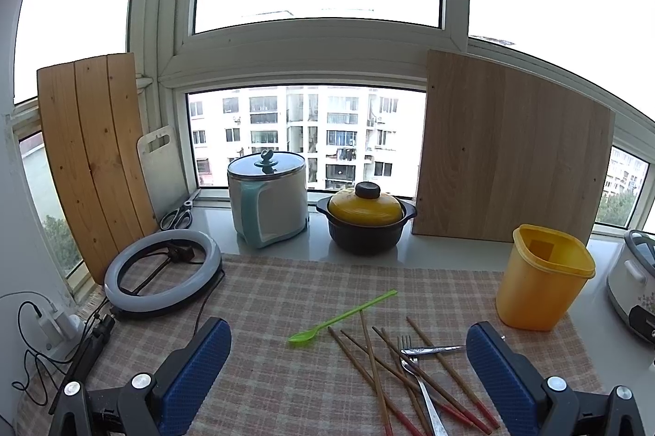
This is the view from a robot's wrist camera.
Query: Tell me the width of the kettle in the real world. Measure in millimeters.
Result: 159 mm
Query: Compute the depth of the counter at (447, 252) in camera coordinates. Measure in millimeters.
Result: 581 mm
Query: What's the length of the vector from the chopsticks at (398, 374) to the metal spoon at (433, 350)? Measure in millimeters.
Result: 66 mm
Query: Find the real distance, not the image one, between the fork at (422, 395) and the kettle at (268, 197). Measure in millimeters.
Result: 412 mm
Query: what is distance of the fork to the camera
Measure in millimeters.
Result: 303 mm
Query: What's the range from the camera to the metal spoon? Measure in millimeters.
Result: 362 mm
